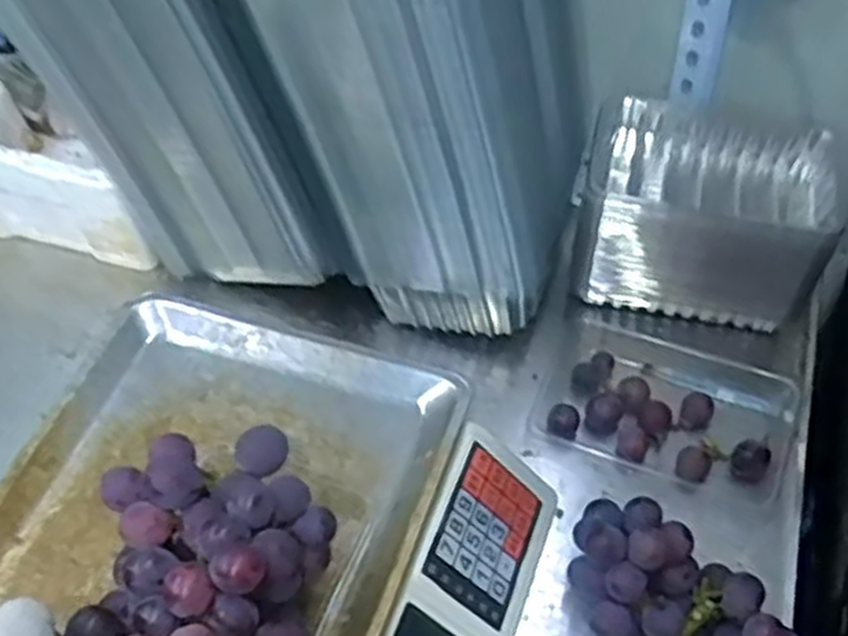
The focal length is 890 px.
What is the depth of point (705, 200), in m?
0.652
